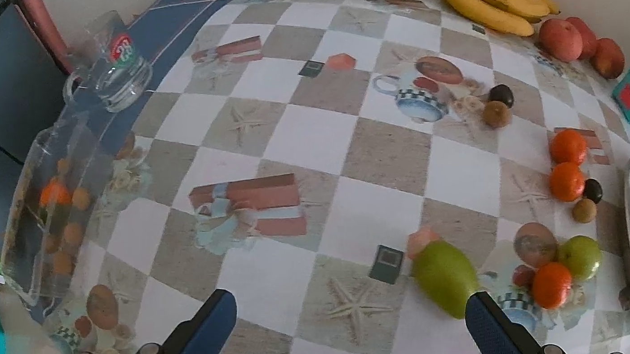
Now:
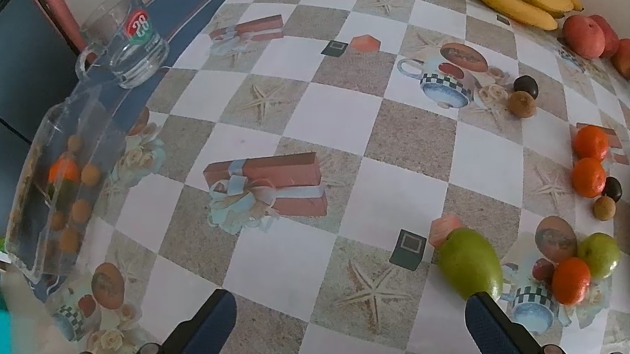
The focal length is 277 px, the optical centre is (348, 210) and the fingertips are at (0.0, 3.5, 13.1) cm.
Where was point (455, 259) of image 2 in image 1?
[431, 271]
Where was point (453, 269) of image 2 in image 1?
[429, 281]
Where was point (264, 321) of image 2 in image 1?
[252, 337]
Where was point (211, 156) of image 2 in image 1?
[195, 180]
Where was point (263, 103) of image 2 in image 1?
[243, 125]
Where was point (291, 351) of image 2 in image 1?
out of view
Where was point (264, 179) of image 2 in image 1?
[246, 201]
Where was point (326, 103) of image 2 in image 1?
[303, 124]
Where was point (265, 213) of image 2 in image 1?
[248, 234]
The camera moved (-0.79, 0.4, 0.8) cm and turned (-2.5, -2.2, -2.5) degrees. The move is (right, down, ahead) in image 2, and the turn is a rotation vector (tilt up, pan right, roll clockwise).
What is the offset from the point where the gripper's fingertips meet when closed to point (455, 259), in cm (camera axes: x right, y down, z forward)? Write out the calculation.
Same point in image 1: (431, 271)
Lens distortion: too large to triangulate
Depth ≈ 15.3 cm
Right of the camera ≈ 6.4 cm
Down from the camera ≈ 2.8 cm
From the fingertips = (right, down, depth) − fingertips = (6.4, 2.8, 15.3) − (0.0, 3.5, 13.1) = (6.4, -0.7, 2.2) cm
Between the fingers? no
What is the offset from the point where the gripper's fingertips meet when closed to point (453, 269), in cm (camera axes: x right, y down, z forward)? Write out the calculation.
Same point in image 1: (429, 281)
Lens distortion: too large to triangulate
Depth ≈ 15.4 cm
Right of the camera ≈ 6.3 cm
Down from the camera ≈ 3.5 cm
From the fingertips = (right, down, depth) − fingertips = (6.3, 3.5, 15.4) − (0.0, 3.5, 13.1) = (6.3, 0.0, 2.3) cm
Between the fingers? no
